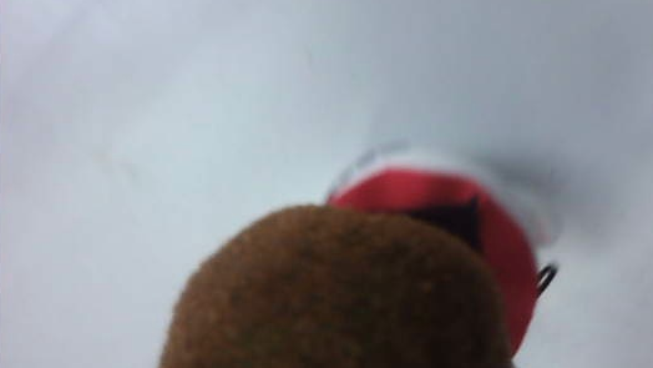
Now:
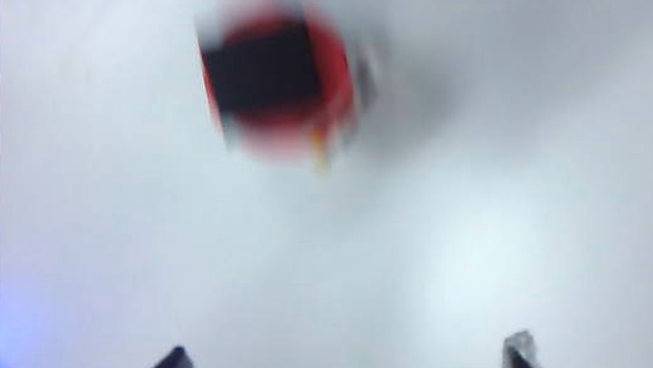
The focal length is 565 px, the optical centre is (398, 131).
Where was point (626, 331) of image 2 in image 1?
out of view
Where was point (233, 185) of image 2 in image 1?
hidden
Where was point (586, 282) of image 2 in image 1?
out of view
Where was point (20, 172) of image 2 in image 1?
[23, 294]
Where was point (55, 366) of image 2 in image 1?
out of view
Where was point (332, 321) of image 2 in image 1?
out of view
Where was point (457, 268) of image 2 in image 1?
out of view
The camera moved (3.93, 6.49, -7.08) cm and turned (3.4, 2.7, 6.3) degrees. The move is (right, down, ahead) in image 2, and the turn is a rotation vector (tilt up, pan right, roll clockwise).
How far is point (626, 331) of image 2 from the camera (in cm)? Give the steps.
Match in image 1: out of view, so can't triangulate
Depth ≈ 24.2 cm
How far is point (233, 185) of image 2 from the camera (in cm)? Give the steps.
Match in image 1: hidden, so can't triangulate
Depth ≈ 25.1 cm
